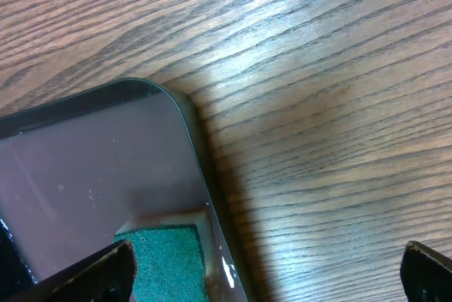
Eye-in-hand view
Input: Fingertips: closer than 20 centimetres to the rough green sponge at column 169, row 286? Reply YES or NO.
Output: YES
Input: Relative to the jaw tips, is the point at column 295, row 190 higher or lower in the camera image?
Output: higher
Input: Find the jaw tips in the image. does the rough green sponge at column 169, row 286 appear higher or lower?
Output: lower
